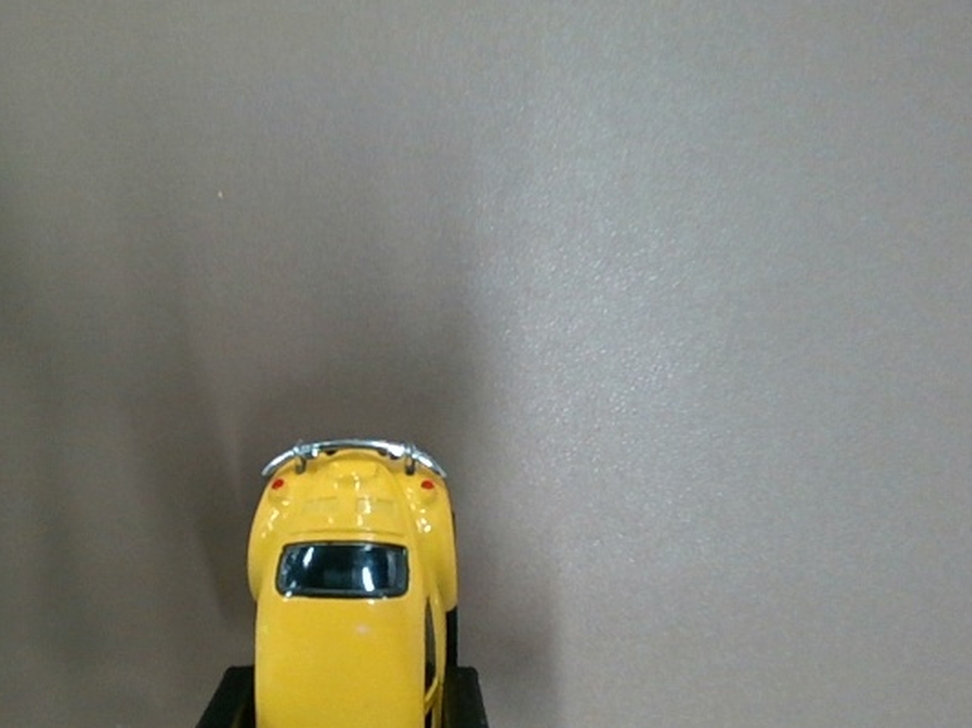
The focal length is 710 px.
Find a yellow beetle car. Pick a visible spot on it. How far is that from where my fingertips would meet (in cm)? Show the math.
Where the fingertips would meet: at (349, 705), depth: about 16.4 cm
Yellow beetle car: at (349, 553), depth: about 13.7 cm
Forward = object depth - fingertip depth = 13.7 - 16.4 = -2.7 cm
Right of the fingertips: about 0.2 cm
Down from the fingertips: about -4.0 cm
Distance = sqrt(forward^2 + right^2 + down^2) = sqrt((-2.7)^2 + 0.2^2 + (-4.0)^2) = 4.8 cm
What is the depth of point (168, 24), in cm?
15.3
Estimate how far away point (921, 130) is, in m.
0.149
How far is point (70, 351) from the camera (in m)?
0.164
